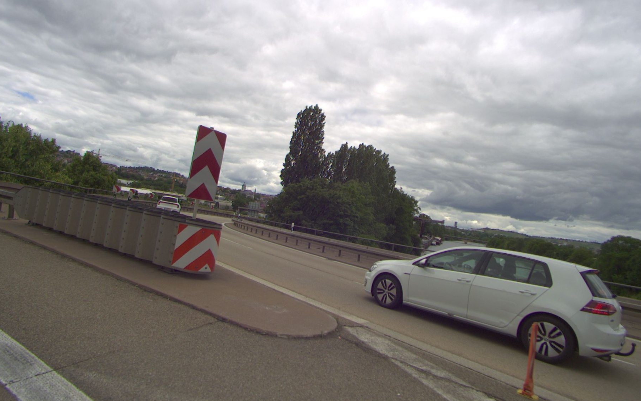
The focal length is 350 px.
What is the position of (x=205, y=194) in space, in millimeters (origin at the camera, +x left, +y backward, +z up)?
(2009, -6109, 107)

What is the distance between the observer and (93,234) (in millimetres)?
6784

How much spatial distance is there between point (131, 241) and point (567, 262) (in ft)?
23.2

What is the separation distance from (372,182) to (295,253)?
53.9 metres

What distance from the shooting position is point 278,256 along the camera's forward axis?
13.4 m

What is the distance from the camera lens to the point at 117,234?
6.45 m

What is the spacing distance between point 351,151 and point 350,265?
164 feet

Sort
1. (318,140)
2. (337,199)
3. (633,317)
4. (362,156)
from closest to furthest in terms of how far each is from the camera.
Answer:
(633,317) < (337,199) < (318,140) < (362,156)

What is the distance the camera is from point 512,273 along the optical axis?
5.43 metres

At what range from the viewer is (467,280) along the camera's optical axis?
18.8 ft

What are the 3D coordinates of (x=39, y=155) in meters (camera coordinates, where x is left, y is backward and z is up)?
(20.86, -25.79, 3.21)

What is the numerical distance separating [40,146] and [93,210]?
25310 millimetres

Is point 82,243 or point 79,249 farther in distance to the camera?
point 82,243

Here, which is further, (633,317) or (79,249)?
(79,249)

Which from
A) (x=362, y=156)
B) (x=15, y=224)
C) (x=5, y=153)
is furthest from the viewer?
(x=362, y=156)

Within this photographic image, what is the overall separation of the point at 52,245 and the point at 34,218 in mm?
2122

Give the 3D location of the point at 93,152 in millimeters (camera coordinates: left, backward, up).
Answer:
(24609, -37689, 5047)

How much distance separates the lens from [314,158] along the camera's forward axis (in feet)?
158

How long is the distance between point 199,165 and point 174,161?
0.41 metres

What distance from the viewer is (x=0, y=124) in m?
23.6

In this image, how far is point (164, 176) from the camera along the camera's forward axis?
570 centimetres

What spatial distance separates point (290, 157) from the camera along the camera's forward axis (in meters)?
47.0

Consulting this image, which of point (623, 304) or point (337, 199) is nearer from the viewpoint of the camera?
point (623, 304)
